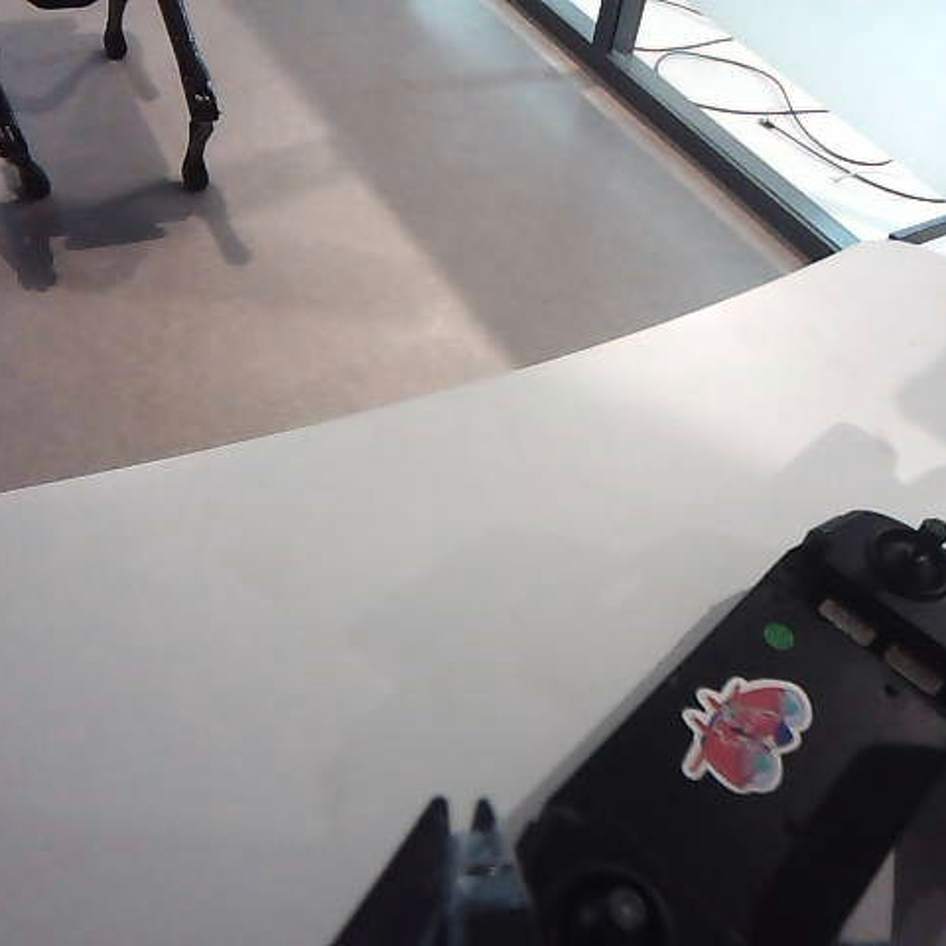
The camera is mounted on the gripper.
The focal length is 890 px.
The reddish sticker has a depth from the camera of 28 centimeters.
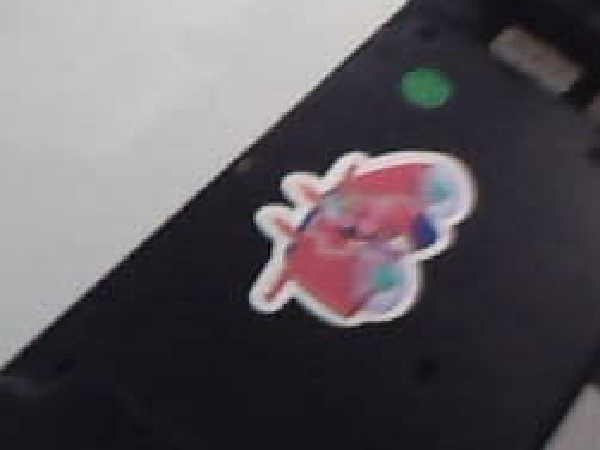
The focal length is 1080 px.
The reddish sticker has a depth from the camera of 20 centimeters.
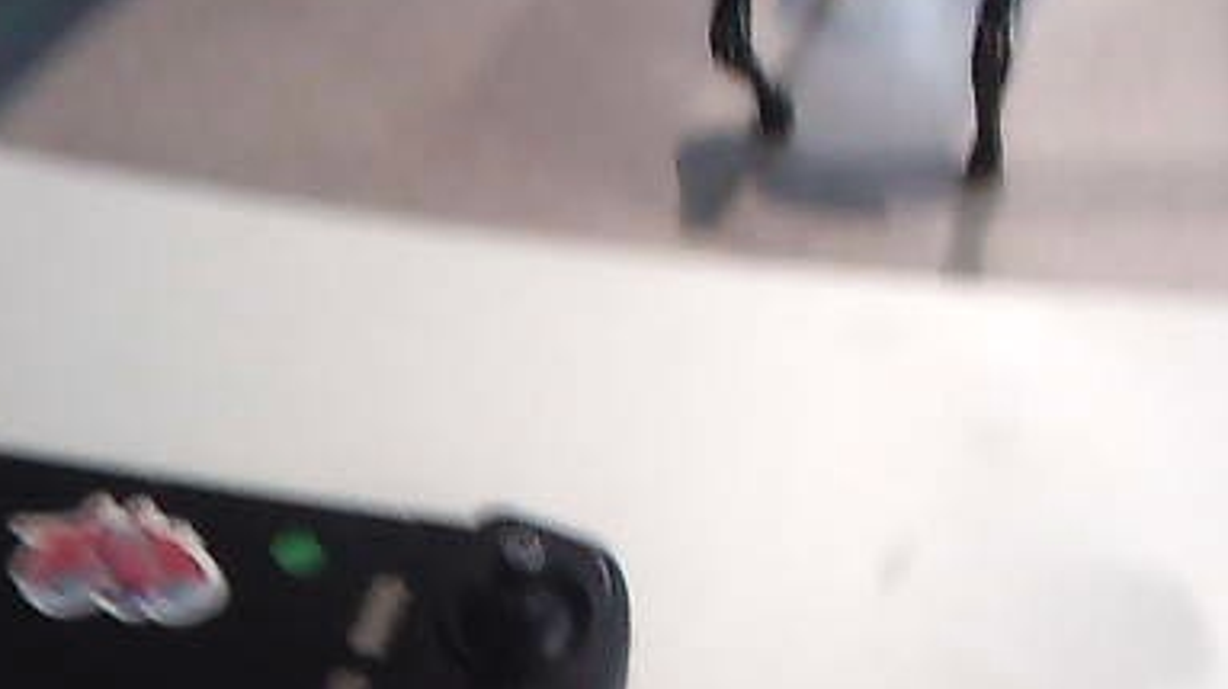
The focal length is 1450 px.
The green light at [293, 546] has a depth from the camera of 32 centimeters.
